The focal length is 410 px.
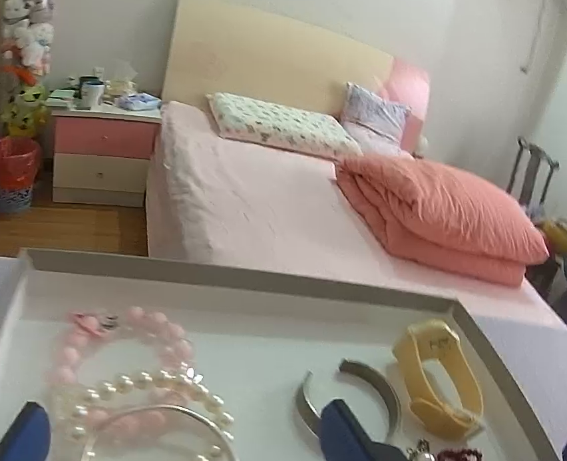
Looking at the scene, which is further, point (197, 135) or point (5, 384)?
point (197, 135)

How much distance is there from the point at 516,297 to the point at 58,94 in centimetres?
200.8

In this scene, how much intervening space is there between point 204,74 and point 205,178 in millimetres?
904

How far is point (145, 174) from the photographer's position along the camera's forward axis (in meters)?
1.752

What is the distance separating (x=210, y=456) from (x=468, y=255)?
1248mm

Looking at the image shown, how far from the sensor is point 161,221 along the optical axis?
50.88 inches

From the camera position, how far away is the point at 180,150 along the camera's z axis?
4.607 feet

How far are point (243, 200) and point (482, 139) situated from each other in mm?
2296

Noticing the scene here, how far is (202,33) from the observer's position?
70.56 inches

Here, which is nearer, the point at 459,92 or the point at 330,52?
the point at 330,52

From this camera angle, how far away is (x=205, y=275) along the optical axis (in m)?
0.246

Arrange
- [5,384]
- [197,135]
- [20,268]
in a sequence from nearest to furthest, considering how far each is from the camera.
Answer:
[5,384]
[20,268]
[197,135]

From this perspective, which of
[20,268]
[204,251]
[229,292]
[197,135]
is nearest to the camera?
[20,268]

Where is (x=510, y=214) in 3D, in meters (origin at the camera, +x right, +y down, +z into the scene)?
(0.816, -0.092, 1.298)

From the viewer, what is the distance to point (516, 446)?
22.7 cm

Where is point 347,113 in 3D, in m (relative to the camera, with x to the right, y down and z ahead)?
(0.364, -0.630, 2.139)

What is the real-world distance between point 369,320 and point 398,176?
3.405 feet

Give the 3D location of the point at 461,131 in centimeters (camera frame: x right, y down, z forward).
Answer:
(126.1, -71.6, 261.6)

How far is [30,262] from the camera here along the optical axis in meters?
0.201

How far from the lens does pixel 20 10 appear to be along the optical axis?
1.309 meters

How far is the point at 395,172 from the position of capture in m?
1.273

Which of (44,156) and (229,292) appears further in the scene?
(44,156)

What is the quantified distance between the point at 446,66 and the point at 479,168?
84.5cm
